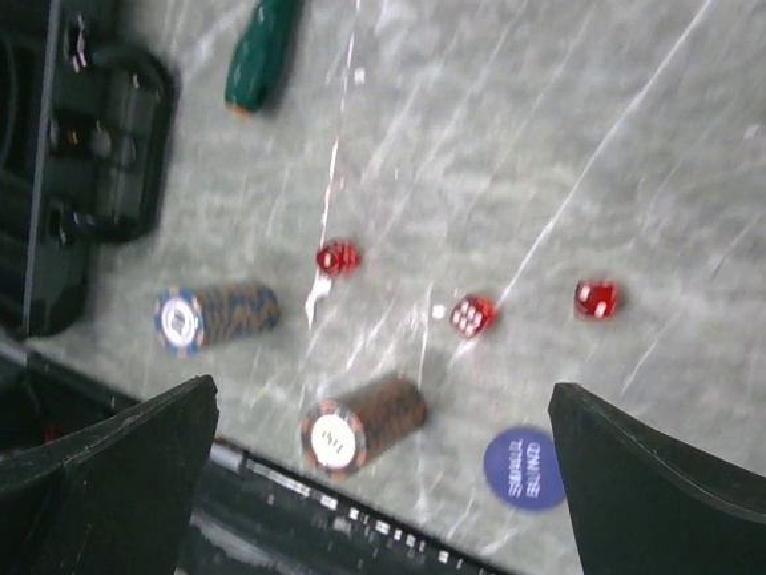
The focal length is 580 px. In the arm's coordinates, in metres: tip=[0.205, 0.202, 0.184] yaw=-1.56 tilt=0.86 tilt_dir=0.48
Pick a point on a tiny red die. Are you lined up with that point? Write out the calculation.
Tiny red die: at (597, 293)
Going straight down, the gripper lands at: (550, 313)
Error right in the image ≈ 0.026 m
Error up in the image ≈ 0.013 m
Image right, in the arm's axes = (cos(yaw), sin(yaw)) = (cos(-1.56), sin(-1.56)) = (0.011, -1.000)
Image up, in the arm's axes = (-sin(yaw), cos(yaw)) = (1.000, 0.011)
Move = error right × image right + error up × image up = 0.026 × (0.011, -1.000) + 0.013 × (1.000, 0.011) = (0.013, -0.026) m
Goal = tip + move = (0.205, 0.202) + (0.013, -0.026) = (0.218, 0.176) m
Length of the move = √(0.013² + (-0.026)²) = 0.029 m
Lined up (within 0.02 m)? 0.029 ≥ 0.02, so no
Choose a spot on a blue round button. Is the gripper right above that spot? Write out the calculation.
Blue round button: at (519, 459)
Going straight down, the gripper lands at: (550, 313)
Error right in the image ≈ -0.015 m
Error up in the image ≈ -0.081 m
Image right, in the arm's axes = (cos(yaw), sin(yaw)) = (cos(-1.56), sin(-1.56)) = (0.011, -1.000)
Image up, in the arm's axes = (-sin(yaw), cos(yaw)) = (1.000, 0.011)
Move = error right × image right + error up × image up = -0.015 × (0.011, -1.000) + (-0.081) × (1.000, 0.011) = (-0.081, 0.014) m
Goal = tip + move = (0.205, 0.202) + (-0.081, 0.014) = (0.124, 0.216) m
Length of the move = √((-0.081)² + 0.014²) = 0.082 m
Lined up (within 0.02 m)? 0.082 ≥ 0.02, so no
